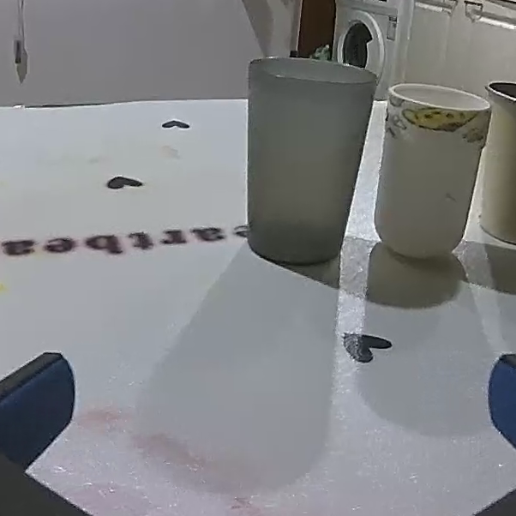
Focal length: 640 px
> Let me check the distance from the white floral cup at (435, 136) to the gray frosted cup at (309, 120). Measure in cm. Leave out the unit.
7.5
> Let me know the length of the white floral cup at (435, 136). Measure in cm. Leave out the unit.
11.0
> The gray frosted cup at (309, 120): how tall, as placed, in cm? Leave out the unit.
11.0
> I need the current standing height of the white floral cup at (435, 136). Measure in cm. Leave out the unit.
10.0
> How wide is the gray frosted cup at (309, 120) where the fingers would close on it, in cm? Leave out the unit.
6.4
